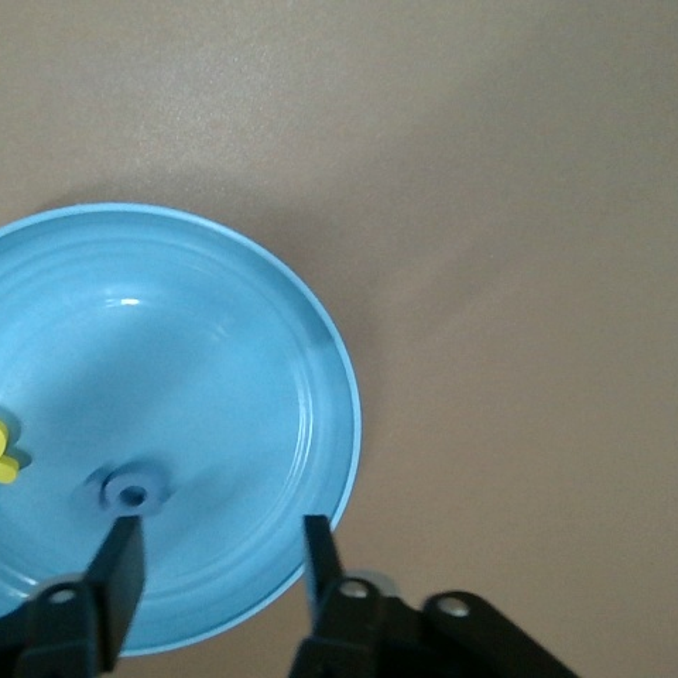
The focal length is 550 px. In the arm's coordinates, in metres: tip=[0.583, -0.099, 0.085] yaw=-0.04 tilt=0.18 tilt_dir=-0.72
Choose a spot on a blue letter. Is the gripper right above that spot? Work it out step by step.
Blue letter: pixel (132, 492)
Going straight down, the gripper lands at: (206, 430)
Error right in the image ≈ -0.035 m
Error up in the image ≈ -0.028 m
Image right, in the arm's axes = (cos(yaw), sin(yaw)) = (cos(-0.04), sin(-0.04)) = (0.999, -0.040)
Image up, in the arm's axes = (-sin(yaw), cos(yaw)) = (0.040, 0.999)
Move = error right × image right + error up × image up = -0.035 × (0.999, -0.040) + (-0.028) × (0.040, 0.999) = (-0.036, -0.027) m
New position = tip + move = (0.583, -0.099) + (-0.036, -0.027) = (0.547, -0.126) m
Length of the move = √((-0.036)² + (-0.027)²) = 0.045 m
Lined up (within 0.02 m)? 0.045 ≥ 0.02, so no
